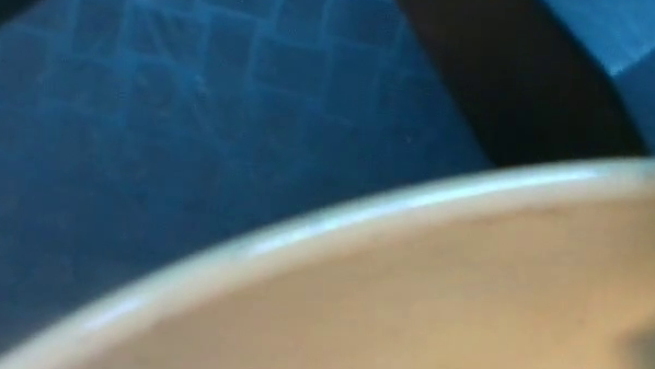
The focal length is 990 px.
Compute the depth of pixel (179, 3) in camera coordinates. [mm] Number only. 169
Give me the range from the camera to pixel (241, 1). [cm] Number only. 17.0
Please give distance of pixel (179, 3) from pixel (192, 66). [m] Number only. 0.011
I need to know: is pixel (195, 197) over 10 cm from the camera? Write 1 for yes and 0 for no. 1
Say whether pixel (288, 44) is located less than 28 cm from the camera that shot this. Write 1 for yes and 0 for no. 1
